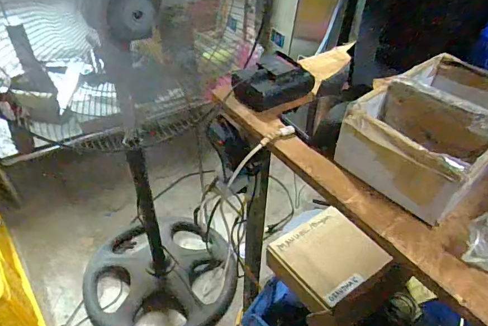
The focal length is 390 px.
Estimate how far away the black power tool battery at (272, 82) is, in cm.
54.7
